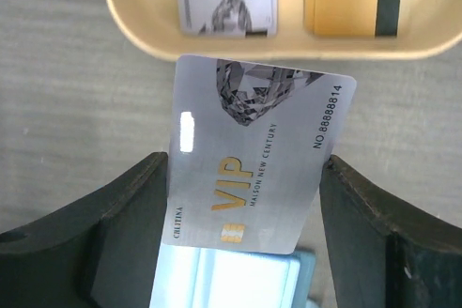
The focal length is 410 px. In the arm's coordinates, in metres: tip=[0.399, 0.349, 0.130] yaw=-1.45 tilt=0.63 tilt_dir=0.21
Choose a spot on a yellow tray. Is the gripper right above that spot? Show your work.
Yellow tray: pixel (134, 2)
Where the gripper would land: (242, 163)
Offset right in the image ≈ -0.066 m
Offset up in the image ≈ 0.059 m
Image right, in the arm's axes = (cos(yaw), sin(yaw)) = (cos(-1.45), sin(-1.45)) = (0.121, -0.993)
Image up, in the arm's axes = (-sin(yaw), cos(yaw)) = (0.993, 0.121)
Move = offset right · image right + offset up · image up = -0.066 · (0.121, -0.993) + 0.059 · (0.993, 0.121) = (0.051, 0.073) m
New position = tip + move = (0.399, 0.349) + (0.051, 0.073) = (0.450, 0.422) m
Length of the move = √(0.051² + 0.073²) = 0.089 m
Lined up (within 0.02 m)? 0.089 ≥ 0.02, so no
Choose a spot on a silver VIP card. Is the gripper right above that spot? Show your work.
Silver VIP card: pixel (261, 148)
Where the gripper would land: (242, 163)
Offset right in the image ≈ 0.007 m
Offset up in the image ≈ 0.010 m
Image right, in the arm's axes = (cos(yaw), sin(yaw)) = (cos(-1.45), sin(-1.45)) = (0.121, -0.993)
Image up, in the arm's axes = (-sin(yaw), cos(yaw)) = (0.993, 0.121)
Move = offset right · image right + offset up · image up = 0.007 · (0.121, -0.993) + 0.010 · (0.993, 0.121) = (0.011, -0.006) m
New position = tip + move = (0.399, 0.349) + (0.011, -0.006) = (0.410, 0.343) m
Length of the move = √(0.011² + (-0.006)²) = 0.013 m
Lined up (within 0.02 m)? 0.013 < 0.02, so yes
